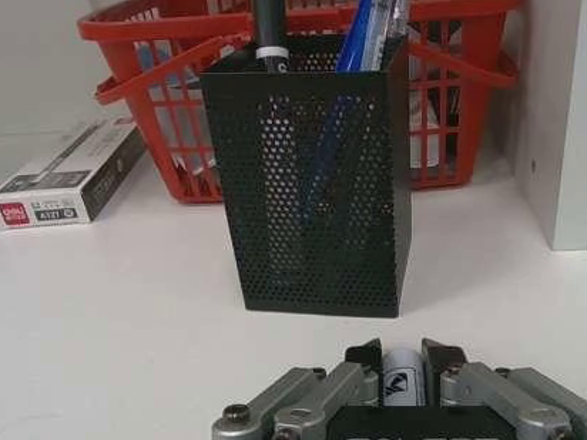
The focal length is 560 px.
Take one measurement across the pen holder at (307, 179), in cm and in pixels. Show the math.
True span ≈ 12.8 cm
Edges: (304, 37), (310, 312)
Apparent span = sqrt((310 - 304)^2 + (312 - 37)^2) = 275 px
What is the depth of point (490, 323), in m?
0.243
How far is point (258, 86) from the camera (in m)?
0.204
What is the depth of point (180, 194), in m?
0.351
